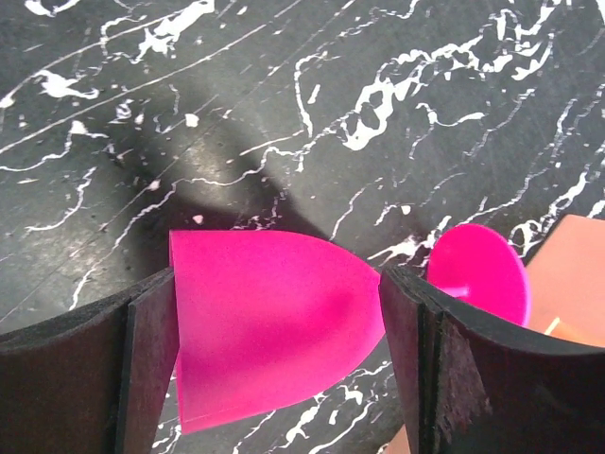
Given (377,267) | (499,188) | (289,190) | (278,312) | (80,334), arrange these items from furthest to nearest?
(499,188) > (377,267) > (289,190) > (278,312) > (80,334)

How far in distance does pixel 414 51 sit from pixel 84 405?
221 mm

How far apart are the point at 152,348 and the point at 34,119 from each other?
0.12 m

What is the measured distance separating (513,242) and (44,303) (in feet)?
0.98

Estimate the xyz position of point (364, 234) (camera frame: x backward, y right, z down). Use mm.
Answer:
(-227, 37, 2)

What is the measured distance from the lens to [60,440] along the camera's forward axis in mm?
70

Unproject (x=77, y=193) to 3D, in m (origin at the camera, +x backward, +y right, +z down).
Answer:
(-0.169, -0.104, -0.017)

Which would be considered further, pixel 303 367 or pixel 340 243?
pixel 340 243

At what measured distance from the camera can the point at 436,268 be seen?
0.24 meters

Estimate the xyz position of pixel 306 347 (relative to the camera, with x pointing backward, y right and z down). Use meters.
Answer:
(-0.144, 0.001, 0.045)

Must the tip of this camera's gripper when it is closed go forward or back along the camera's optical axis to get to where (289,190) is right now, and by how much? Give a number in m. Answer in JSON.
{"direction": "forward", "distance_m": 0.055}

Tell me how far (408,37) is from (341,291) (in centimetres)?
14.9

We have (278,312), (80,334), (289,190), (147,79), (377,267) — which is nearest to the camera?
(80,334)

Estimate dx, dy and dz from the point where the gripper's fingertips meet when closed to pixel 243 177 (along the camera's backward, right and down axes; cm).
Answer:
(-4.5, -2.3, -4.4)

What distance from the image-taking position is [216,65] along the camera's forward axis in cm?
17.7

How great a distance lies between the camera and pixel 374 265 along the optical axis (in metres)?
0.23

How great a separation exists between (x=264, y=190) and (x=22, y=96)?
11.3 centimetres

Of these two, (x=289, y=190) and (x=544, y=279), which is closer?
(x=289, y=190)

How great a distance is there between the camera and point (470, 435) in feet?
0.25

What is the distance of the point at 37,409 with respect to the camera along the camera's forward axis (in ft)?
0.20

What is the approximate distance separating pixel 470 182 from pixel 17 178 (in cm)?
25.1

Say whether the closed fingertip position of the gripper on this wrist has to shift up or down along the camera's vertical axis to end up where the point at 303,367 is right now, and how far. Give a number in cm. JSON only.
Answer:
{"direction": "down", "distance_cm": 3.7}

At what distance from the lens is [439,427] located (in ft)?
0.30

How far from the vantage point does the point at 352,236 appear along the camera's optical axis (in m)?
0.23

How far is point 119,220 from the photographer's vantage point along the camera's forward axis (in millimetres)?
178

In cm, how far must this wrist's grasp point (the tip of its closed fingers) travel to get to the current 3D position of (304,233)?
6.6

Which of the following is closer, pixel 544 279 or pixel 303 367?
pixel 303 367
